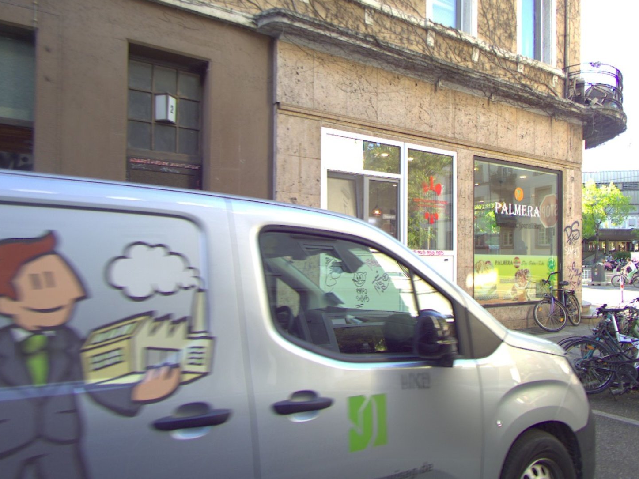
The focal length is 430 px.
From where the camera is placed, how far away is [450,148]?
7907 mm

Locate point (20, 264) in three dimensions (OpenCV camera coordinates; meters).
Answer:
(-0.86, 0.07, 1.25)

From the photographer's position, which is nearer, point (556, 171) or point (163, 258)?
point (163, 258)

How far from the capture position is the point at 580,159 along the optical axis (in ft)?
33.6

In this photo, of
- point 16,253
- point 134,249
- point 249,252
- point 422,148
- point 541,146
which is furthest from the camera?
point 541,146

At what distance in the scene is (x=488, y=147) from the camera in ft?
27.6

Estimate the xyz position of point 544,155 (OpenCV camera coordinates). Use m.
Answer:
(4.81, -1.72, 9.29)

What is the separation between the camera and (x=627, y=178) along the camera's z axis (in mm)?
73451

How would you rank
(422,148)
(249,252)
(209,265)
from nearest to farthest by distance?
(209,265) → (249,252) → (422,148)

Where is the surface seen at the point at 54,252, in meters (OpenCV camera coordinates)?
(-0.80, 0.04, 1.31)

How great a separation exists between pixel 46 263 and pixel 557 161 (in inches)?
407

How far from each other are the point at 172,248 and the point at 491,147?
8.10m

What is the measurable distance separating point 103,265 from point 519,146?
9029mm

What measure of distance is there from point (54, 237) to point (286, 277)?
2.19 m

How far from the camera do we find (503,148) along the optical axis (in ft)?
28.1

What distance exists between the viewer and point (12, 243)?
1179mm

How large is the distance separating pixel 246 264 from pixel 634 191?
8970 cm

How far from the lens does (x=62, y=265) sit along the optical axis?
53.6 inches

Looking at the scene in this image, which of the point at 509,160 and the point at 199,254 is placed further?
the point at 509,160

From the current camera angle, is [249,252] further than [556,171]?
No

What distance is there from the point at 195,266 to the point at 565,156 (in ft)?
33.5

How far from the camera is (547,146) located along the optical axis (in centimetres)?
940

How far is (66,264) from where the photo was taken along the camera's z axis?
1.37m
